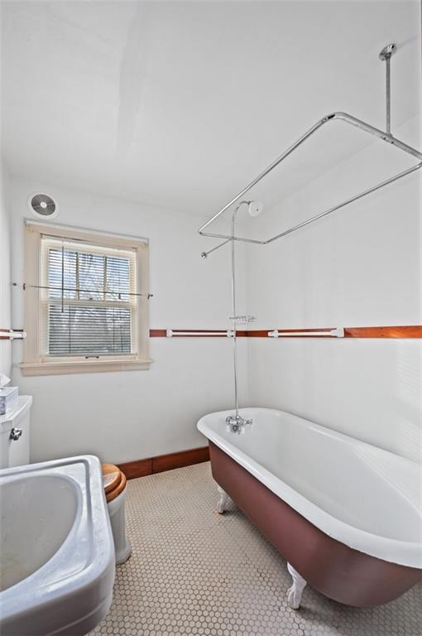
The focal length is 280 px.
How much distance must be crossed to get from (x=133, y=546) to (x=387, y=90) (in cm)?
262

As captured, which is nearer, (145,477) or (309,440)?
(309,440)

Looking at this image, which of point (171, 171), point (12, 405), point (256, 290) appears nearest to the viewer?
point (12, 405)

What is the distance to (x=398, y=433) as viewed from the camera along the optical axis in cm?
163

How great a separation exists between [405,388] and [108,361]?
2066 millimetres

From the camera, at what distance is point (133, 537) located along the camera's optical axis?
1.70 metres

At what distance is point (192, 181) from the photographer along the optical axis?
2.21 meters

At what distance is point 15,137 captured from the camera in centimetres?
171

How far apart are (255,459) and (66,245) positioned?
224 cm

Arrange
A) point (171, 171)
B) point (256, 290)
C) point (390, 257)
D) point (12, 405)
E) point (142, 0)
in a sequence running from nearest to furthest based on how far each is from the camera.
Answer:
point (142, 0) → point (12, 405) → point (390, 257) → point (171, 171) → point (256, 290)

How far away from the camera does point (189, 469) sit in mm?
2527

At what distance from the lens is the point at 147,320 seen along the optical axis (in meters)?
2.53

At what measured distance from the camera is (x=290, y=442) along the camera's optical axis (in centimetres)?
212

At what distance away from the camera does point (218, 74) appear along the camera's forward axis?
131cm

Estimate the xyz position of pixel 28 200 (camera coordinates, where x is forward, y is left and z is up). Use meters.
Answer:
(2.06, 1.32, 0.85)

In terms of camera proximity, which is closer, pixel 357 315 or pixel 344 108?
pixel 344 108

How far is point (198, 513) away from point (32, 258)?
2.17 metres

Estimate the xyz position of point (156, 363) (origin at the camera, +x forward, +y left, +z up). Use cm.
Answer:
(255, 49, -41)

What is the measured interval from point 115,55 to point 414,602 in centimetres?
276

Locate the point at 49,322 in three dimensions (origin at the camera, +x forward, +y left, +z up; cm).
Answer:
(221, 125, -4)

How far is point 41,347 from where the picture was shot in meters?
2.16

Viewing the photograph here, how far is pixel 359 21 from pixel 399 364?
159 cm

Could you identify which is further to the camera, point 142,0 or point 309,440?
point 309,440
